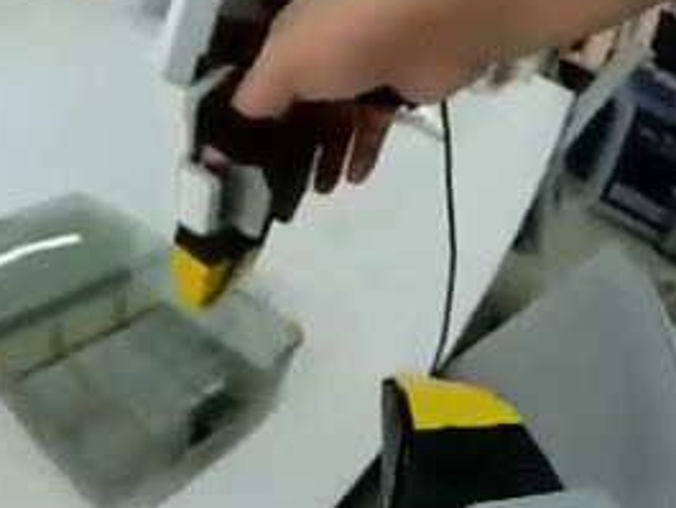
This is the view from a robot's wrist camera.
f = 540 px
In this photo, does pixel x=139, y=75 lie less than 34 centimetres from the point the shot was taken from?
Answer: No
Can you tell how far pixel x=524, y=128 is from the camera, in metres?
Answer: 1.081
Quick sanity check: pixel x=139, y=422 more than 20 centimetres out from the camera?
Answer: Yes
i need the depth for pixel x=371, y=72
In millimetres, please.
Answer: 211
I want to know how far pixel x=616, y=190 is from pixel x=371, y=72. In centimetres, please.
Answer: 310.0
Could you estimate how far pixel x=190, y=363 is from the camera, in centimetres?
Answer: 34.8
